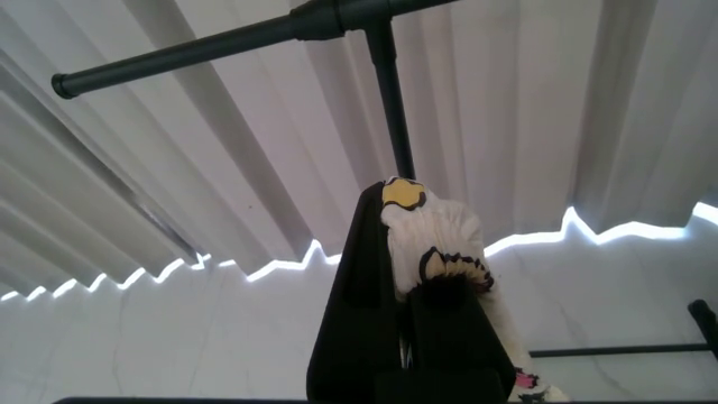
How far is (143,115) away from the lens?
0.93 m

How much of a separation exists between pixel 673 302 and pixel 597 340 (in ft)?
0.85

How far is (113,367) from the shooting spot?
1.45 m

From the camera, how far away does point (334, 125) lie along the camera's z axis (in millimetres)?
936

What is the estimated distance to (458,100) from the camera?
36.31 inches

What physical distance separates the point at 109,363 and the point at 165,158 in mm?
992

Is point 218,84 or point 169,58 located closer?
point 169,58

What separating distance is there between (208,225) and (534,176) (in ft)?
3.56

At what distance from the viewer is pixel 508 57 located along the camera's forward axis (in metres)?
0.83

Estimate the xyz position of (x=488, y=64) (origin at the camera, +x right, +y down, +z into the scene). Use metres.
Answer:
(0.308, -0.324, 0.847)

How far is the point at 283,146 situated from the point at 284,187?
18.0cm

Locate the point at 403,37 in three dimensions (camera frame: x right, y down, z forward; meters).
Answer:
(0.103, -0.364, 0.799)

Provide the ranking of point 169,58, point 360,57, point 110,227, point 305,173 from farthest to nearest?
point 110,227 > point 305,173 > point 360,57 > point 169,58

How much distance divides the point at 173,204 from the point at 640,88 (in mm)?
1356

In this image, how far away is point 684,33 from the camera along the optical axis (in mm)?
774

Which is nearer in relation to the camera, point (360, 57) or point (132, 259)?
point (360, 57)

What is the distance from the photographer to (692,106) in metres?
0.90

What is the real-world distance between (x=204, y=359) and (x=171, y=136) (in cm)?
86.7

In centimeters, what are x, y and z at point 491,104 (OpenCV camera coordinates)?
(34.6, -25.1, 92.9)

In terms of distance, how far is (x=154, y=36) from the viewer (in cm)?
78.6

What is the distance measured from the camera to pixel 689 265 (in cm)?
113.9

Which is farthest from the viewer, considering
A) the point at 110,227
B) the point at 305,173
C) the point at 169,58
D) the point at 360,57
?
the point at 110,227

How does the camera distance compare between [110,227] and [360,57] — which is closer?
[360,57]
